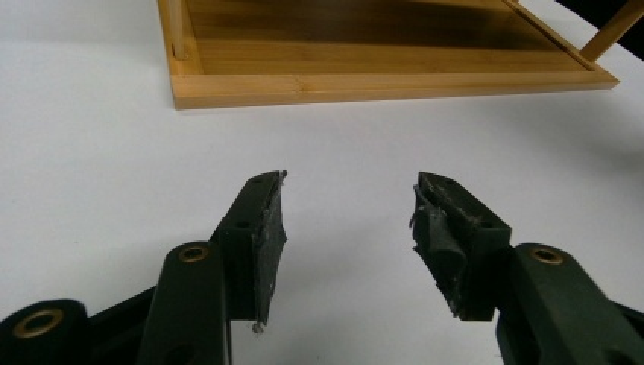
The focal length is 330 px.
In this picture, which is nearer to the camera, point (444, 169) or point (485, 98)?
point (444, 169)

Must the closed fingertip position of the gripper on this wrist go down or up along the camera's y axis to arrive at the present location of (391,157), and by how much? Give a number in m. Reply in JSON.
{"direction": "up", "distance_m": 0.024}

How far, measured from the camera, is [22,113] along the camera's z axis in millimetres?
167

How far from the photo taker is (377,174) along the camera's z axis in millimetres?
204

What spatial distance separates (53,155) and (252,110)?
10.5 cm

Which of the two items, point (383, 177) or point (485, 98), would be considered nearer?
point (383, 177)

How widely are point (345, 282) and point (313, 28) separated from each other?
0.723 feet

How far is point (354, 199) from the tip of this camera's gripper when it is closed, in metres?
0.074

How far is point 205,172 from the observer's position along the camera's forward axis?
173 mm

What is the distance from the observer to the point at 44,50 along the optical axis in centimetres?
19.5

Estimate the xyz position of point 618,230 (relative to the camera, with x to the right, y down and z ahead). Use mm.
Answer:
(209, 34, 230)

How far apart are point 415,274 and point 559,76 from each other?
12.16 inches

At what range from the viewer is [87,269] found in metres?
0.131

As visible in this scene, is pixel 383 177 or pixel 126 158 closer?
pixel 126 158

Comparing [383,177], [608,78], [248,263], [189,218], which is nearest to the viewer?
[248,263]

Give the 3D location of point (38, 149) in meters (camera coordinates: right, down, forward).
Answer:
(-0.136, -0.016, 0.157)

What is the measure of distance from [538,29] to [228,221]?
0.504 meters

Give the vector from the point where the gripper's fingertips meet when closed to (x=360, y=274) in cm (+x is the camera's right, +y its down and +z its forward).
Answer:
(0.9, 3.7, 4.7)

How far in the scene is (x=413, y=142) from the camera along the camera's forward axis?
0.232 meters

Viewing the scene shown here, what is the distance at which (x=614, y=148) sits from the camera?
0.299 metres

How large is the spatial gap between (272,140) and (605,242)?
0.230 meters

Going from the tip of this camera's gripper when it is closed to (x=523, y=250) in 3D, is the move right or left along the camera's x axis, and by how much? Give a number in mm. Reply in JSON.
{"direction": "right", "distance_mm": 34}

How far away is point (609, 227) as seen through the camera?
230 mm

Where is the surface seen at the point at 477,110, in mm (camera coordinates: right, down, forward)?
(132, -61, 278)

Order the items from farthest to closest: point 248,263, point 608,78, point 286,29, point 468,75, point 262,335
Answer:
1. point 608,78
2. point 468,75
3. point 286,29
4. point 262,335
5. point 248,263

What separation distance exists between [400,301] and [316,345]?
4.6 cm

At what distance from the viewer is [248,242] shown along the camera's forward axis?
73 millimetres
